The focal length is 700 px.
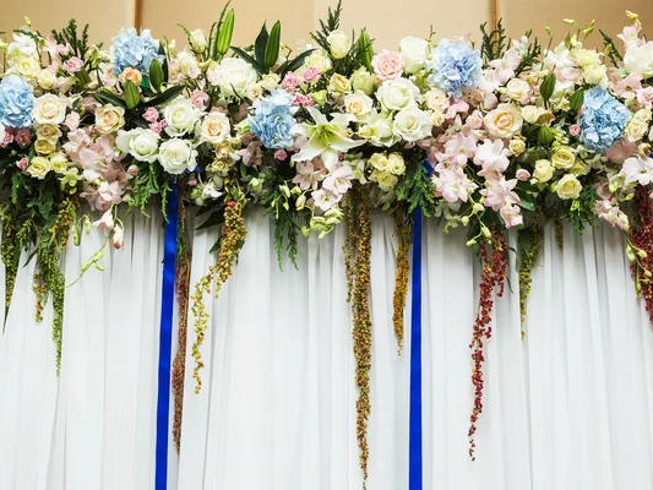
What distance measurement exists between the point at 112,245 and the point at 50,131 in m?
0.28

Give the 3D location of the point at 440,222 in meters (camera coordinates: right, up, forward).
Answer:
(0.27, 0.05, 1.66)

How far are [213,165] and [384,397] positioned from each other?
0.66m

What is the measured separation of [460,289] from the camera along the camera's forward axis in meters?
1.65

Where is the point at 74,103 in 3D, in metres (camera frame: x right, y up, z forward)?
(-0.57, 0.32, 1.59)

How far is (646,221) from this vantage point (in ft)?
5.38

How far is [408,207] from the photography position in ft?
5.33

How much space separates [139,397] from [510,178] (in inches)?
39.0

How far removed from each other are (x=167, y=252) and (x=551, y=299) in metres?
0.91

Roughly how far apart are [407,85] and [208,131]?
0.44 m

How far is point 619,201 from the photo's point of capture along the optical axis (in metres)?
1.62

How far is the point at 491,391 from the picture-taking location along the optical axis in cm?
163

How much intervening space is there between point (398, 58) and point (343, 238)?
1.40ft

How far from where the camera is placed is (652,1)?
205 cm

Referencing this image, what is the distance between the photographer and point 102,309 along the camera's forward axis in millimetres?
1626

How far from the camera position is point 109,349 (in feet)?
5.34

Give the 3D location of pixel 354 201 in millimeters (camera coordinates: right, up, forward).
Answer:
(65, 101, 1637)

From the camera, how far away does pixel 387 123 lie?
59.8 inches
